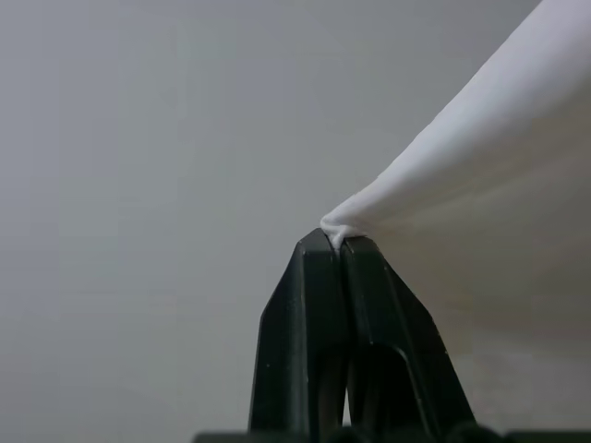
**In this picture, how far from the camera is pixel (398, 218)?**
Estimated at 8.8 centimetres.

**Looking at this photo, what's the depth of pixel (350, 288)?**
Roughly 7.0 centimetres from the viewpoint.

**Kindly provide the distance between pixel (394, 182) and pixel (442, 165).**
Close to 1.1 centimetres.

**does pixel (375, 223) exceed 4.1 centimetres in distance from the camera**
yep

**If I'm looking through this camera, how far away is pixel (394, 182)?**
About 8.4 centimetres from the camera.

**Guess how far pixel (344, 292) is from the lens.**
Maybe 7.2 centimetres.

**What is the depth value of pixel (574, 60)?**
Around 8.9 centimetres.

